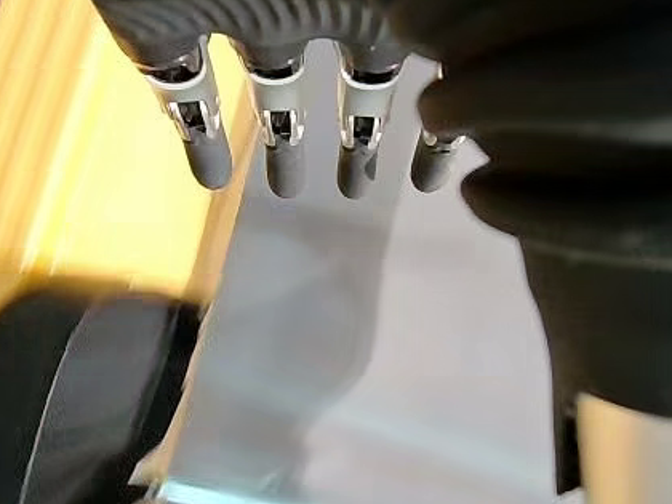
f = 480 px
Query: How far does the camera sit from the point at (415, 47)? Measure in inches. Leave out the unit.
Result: 2.7
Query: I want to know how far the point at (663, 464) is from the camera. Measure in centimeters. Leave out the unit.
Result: 6.7
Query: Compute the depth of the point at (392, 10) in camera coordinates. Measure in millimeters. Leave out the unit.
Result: 66
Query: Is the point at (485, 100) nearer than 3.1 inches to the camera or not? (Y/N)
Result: Y.
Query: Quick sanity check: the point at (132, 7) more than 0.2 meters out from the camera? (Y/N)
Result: N.
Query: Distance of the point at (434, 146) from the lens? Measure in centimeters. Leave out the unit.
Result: 14.7
